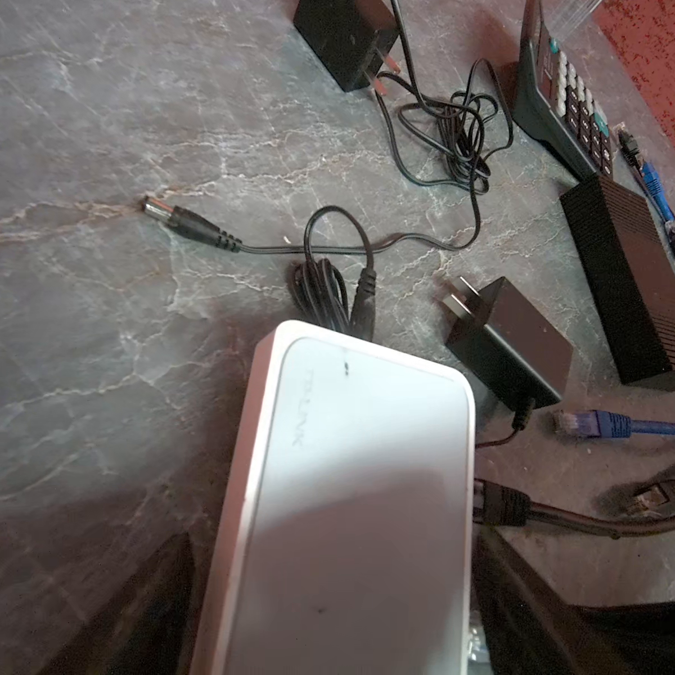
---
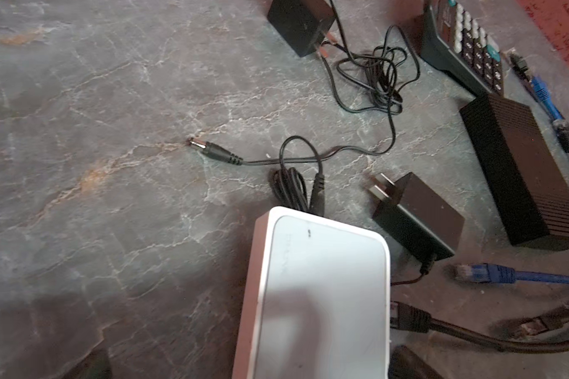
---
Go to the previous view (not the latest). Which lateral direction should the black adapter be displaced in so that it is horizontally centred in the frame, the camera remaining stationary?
left
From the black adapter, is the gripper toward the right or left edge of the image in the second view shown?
left
